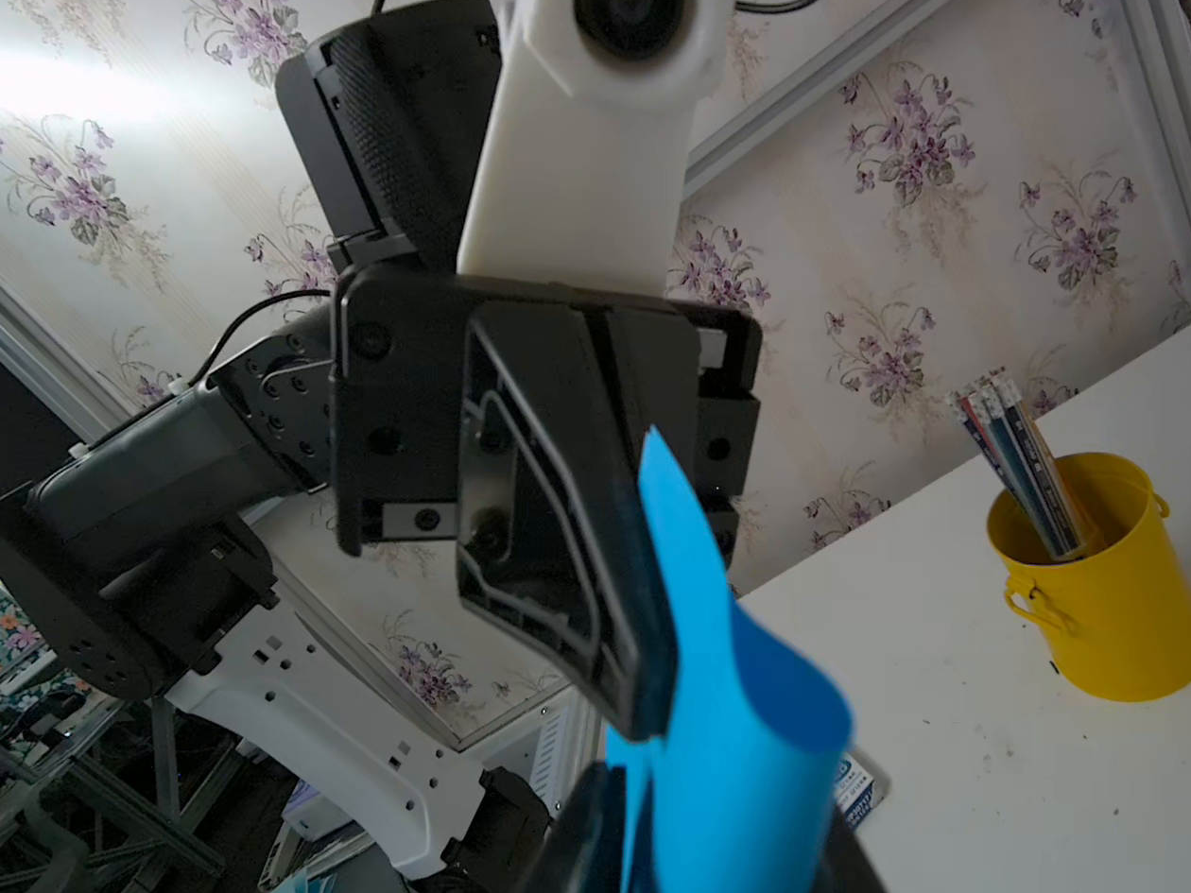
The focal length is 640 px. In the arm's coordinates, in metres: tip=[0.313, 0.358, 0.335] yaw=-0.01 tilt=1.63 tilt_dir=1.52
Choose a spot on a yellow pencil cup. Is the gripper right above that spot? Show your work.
Yellow pencil cup: at (1112, 605)
Where the gripper would land: (690, 792)
Gap right in the picture: about 0.128 m
Gap up in the picture: about 0.234 m
Picture right, in the arm's axes = (cos(yaw), sin(yaw)) = (cos(-0.01), sin(-0.01)) = (1.000, -0.010)
Picture up, in the arm's axes = (-sin(yaw), cos(yaw)) = (0.010, 1.000)
Move = gap right * picture right + gap up * picture up = 0.128 * (1.000, -0.010) + 0.234 * (0.010, 1.000) = (0.130, 0.233) m
Target = tip + move = (0.313, 0.358) + (0.130, 0.233) = (0.443, 0.591) m
Length of the move = sqrt(0.130^2 + 0.233^2) = 0.267 m
Lined up (within 0.02 m)? 0.267 >= 0.02, so no
